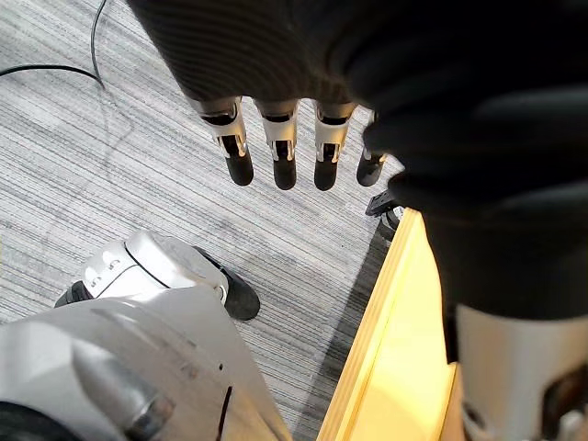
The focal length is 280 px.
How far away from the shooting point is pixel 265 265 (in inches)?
22.46

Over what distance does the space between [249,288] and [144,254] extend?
0.351m

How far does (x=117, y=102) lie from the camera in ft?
1.724

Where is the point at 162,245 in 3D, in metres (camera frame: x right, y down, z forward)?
(-0.115, 0.013, 0.225)

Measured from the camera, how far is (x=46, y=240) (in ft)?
1.535

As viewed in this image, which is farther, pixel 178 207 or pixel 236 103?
pixel 178 207

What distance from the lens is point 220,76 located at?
0.261ft

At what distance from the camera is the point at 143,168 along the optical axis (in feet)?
1.734

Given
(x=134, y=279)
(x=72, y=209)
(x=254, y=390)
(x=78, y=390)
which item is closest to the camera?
(x=78, y=390)

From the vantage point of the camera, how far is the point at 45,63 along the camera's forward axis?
0.489m

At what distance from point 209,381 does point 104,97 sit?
61.9 centimetres

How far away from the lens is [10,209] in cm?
45.6

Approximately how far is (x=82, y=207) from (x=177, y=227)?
0.532ft

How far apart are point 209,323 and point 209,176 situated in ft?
1.553

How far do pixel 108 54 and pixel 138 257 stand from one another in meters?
0.543

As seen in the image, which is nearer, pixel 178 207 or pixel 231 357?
pixel 231 357

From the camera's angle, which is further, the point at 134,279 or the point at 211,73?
the point at 134,279

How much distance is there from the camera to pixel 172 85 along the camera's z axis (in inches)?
22.09

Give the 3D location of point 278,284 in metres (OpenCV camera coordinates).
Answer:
(-0.049, 0.113, 0.572)

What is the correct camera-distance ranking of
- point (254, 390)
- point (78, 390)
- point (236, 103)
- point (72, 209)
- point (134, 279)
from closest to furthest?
point (78, 390) < point (236, 103) < point (254, 390) < point (134, 279) < point (72, 209)

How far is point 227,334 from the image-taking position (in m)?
0.152

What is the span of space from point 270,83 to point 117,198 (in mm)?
543

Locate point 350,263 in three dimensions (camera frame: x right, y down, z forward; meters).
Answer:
(0.112, 0.077, 0.635)
